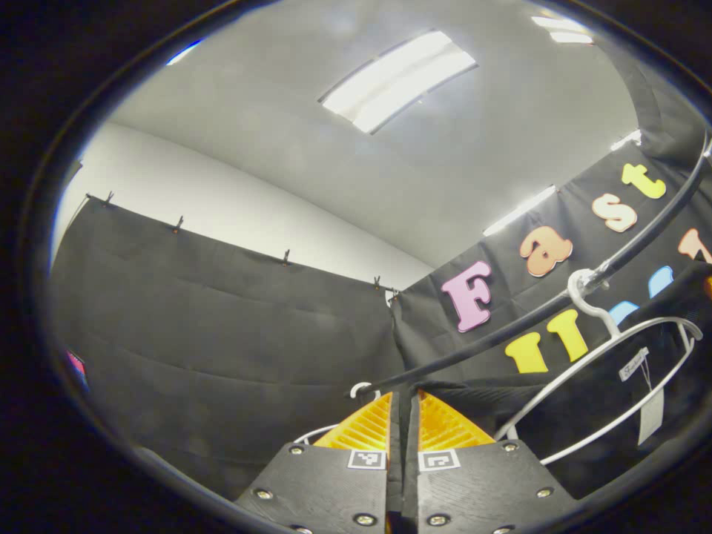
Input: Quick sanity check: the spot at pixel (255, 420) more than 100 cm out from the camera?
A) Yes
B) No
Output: B
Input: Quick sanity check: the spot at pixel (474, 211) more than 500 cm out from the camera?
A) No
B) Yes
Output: A
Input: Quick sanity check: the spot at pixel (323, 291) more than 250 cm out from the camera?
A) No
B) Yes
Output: A
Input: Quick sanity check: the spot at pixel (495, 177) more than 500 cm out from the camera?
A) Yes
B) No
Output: B
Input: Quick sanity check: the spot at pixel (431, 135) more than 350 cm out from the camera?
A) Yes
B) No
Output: B
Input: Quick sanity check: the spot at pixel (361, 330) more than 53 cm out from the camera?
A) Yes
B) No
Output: A
